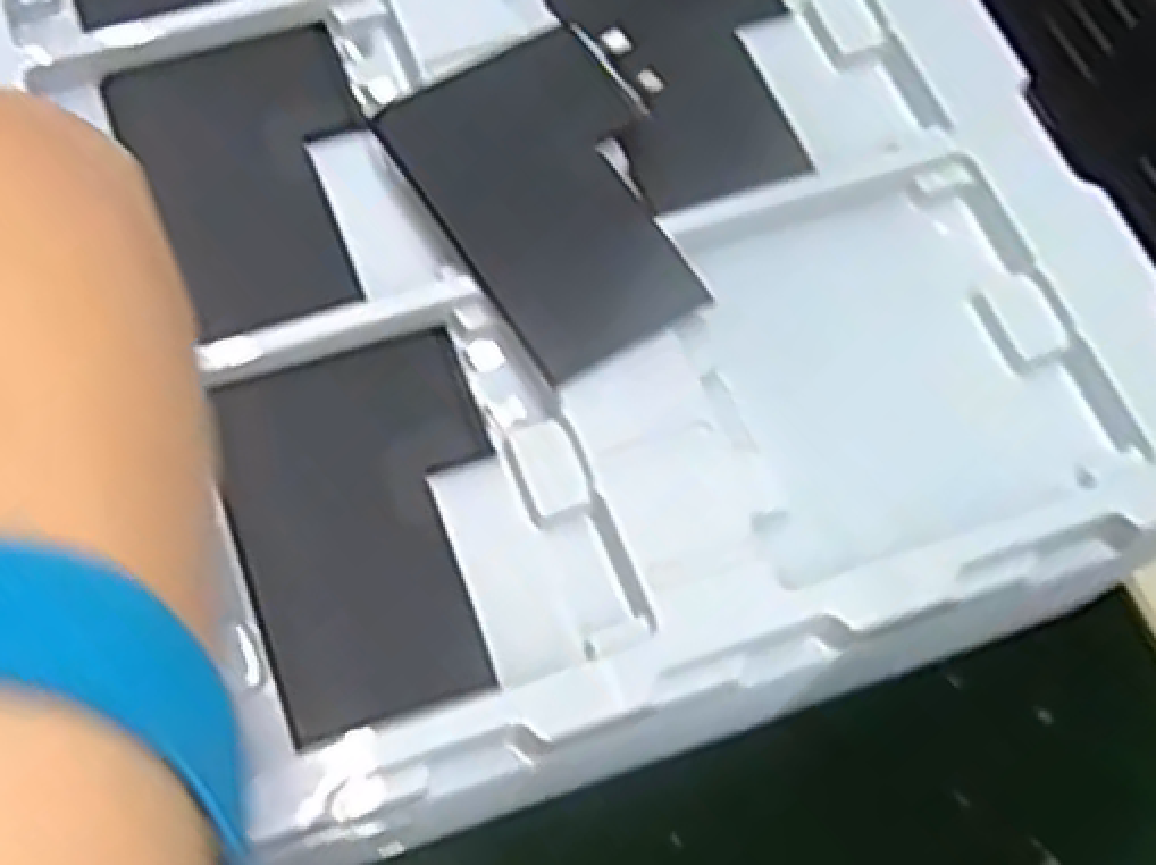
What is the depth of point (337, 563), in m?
0.31
